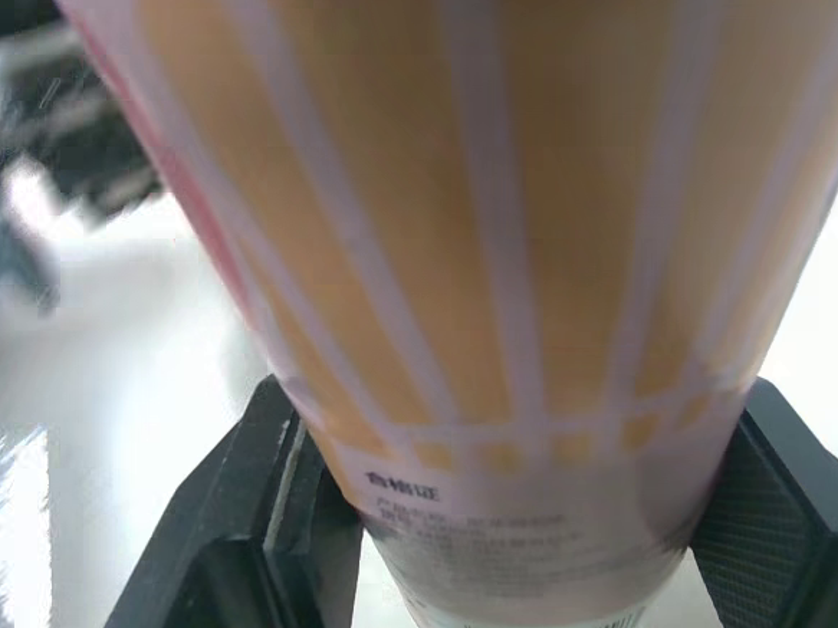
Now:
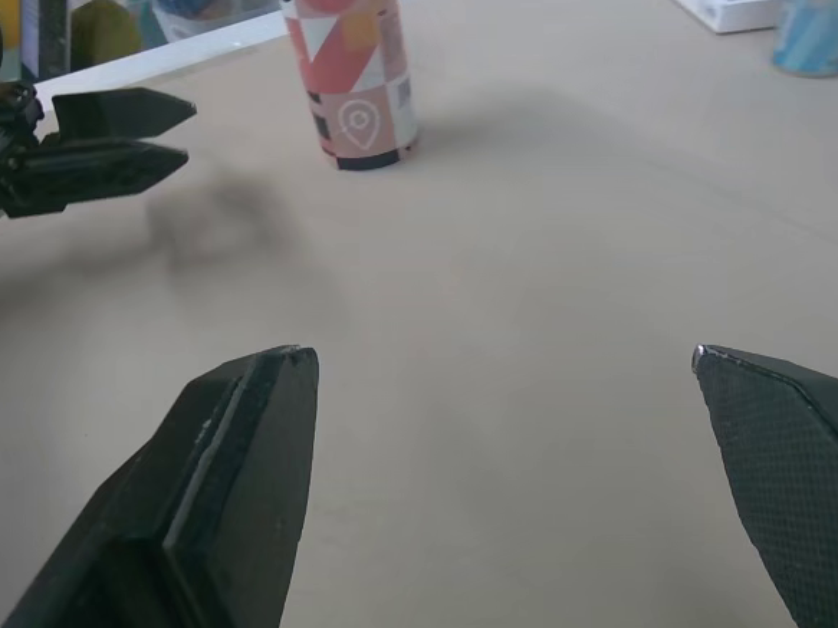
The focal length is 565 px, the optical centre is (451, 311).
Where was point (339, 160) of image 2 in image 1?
hidden
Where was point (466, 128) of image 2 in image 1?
hidden
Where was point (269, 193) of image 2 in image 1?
hidden
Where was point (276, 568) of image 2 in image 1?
on the gripper
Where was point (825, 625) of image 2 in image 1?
on the gripper
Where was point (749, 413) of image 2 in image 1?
on the gripper
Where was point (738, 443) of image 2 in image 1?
on the gripper
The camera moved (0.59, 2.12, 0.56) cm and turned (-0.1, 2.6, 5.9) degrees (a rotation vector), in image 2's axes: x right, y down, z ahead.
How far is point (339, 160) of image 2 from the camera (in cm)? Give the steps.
In image 1: hidden, so can't triangulate
Estimated depth ≈ 34.3 cm
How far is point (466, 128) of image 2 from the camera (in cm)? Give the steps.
In image 1: hidden, so can't triangulate
Estimated depth ≈ 37.0 cm
